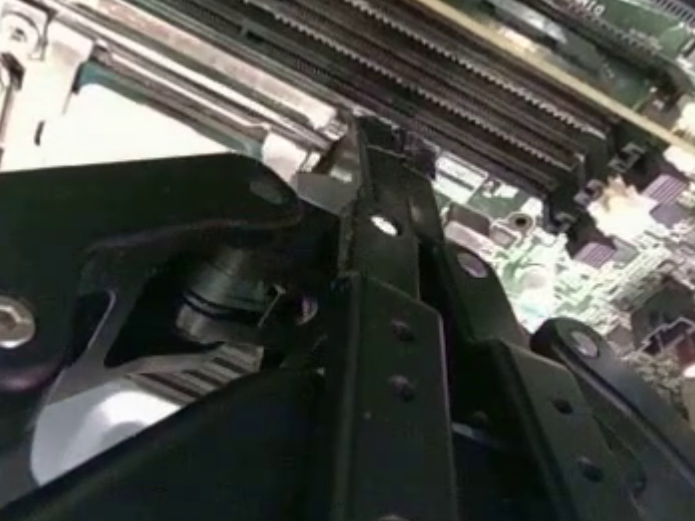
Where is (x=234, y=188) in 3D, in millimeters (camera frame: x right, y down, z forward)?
(-16, -10, 111)

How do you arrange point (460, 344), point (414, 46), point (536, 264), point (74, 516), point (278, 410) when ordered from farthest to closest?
point (536, 264) → point (414, 46) → point (460, 344) → point (278, 410) → point (74, 516)

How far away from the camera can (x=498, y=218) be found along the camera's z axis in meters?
0.179

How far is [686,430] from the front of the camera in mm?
110

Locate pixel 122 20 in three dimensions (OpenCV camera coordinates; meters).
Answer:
(-0.045, -0.048, 0.155)

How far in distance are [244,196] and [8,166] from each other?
0.322 feet

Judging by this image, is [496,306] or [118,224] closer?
[118,224]

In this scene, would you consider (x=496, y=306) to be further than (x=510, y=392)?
Yes

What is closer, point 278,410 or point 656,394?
point 278,410

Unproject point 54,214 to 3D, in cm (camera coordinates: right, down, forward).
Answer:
(-3.1, -0.5, 8.4)

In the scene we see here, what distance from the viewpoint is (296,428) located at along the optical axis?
0.080 metres

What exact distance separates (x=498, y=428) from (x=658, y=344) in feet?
0.347

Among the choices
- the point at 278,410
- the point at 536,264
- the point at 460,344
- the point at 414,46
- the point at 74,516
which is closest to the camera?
the point at 74,516

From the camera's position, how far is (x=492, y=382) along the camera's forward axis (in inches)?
3.88

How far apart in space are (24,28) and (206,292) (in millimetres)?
84

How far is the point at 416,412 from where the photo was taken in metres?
0.080

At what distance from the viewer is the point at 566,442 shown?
0.286 ft

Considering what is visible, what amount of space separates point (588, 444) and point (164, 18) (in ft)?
0.370

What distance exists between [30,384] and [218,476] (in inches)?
0.71

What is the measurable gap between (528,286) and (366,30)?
0.243ft

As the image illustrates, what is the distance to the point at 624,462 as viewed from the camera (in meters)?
0.105

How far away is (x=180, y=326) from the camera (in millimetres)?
108

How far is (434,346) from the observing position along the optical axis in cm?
9.2
